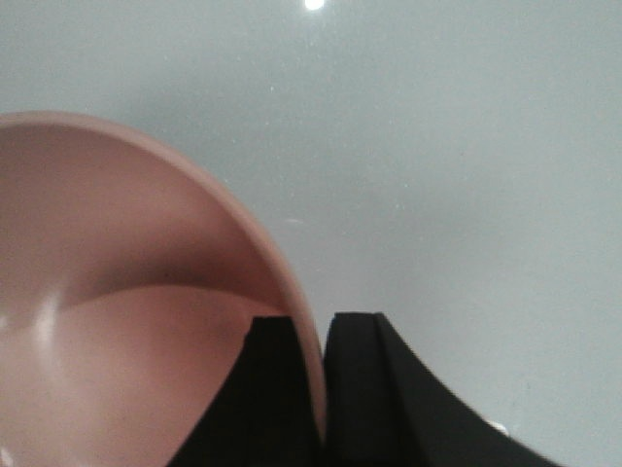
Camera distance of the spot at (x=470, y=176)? approx. 0.235 m
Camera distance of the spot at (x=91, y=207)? approx. 0.137 m
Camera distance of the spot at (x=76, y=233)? approx. 0.142 m
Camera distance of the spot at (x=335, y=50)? approx. 0.253 m
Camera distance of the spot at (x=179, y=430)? approx. 0.148 m
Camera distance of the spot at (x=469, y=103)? approx. 0.239 m
